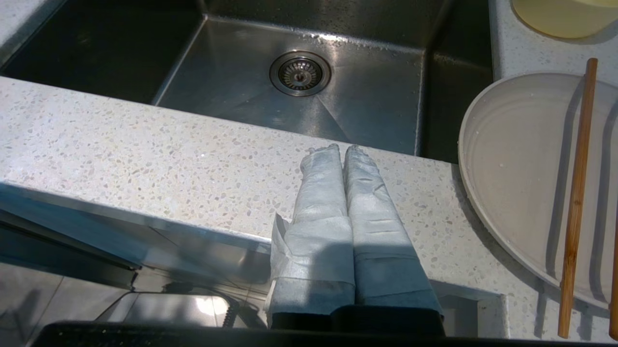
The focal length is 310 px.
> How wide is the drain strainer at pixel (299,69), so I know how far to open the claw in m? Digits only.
0.113
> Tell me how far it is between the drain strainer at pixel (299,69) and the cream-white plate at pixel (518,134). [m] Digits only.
0.416
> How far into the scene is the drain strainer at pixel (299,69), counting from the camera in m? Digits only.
0.590
